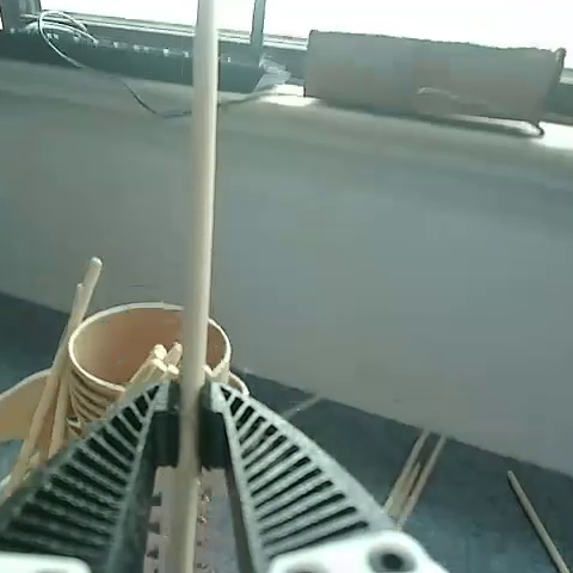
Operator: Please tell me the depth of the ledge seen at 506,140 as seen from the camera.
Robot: 41.0 centimetres
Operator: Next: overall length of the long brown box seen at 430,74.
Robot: 18.4 centimetres
